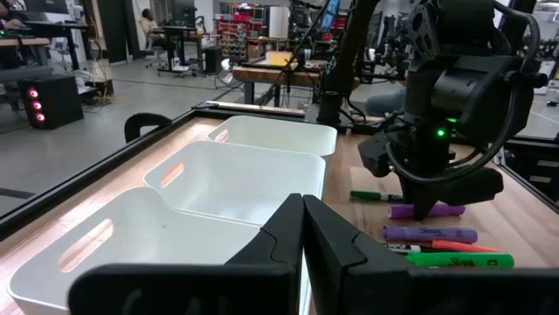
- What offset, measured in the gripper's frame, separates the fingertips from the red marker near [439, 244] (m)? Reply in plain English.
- Looks like 0.18 m to the right, 0.16 m down and 0.19 m forward.
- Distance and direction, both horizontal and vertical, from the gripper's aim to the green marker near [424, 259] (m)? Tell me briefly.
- Roughly 0.15 m to the right and 0.16 m down.
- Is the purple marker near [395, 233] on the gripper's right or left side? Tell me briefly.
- I'm going with right.
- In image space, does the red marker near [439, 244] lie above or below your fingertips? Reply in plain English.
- The red marker near [439, 244] appears below the fingertips in the image.
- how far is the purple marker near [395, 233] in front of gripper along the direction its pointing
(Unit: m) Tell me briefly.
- About 0.20 m, forward only.
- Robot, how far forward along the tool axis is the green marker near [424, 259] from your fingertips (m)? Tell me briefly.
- About 0.16 m.
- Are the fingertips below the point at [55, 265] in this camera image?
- No.
